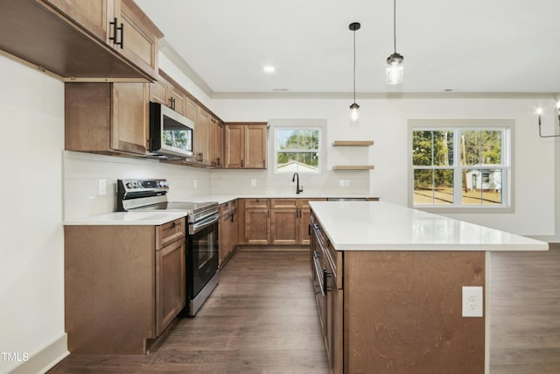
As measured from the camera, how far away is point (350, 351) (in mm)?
1151

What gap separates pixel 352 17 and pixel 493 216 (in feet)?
15.1

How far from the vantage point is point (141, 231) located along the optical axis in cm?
181

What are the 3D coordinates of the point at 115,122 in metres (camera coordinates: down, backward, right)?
(-0.44, -1.84, -1.13)

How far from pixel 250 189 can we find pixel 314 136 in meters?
1.58

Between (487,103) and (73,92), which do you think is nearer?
(73,92)

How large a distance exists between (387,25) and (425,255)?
2588mm

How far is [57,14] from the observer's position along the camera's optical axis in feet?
3.46

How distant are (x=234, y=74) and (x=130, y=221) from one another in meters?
3.05

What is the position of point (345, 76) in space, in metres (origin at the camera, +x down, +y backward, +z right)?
(-1.71, -4.17, 1.01)

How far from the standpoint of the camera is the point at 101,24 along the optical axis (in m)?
1.31

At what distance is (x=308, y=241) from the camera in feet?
14.3

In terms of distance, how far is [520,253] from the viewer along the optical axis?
14.2 ft

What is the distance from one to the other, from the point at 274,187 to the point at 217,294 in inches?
103

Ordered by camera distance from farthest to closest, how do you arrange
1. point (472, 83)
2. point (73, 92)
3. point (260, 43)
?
point (472, 83), point (260, 43), point (73, 92)

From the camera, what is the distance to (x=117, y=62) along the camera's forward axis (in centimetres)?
149

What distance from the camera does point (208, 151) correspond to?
3861mm

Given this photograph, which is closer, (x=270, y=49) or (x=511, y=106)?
(x=270, y=49)

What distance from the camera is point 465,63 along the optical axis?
12.2 feet

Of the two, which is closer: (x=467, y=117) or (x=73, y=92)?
(x=73, y=92)

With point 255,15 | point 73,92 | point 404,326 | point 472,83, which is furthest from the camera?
point 472,83

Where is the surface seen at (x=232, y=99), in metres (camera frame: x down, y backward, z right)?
(-1.63, -5.04, -0.89)

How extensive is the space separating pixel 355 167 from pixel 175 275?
3604 millimetres
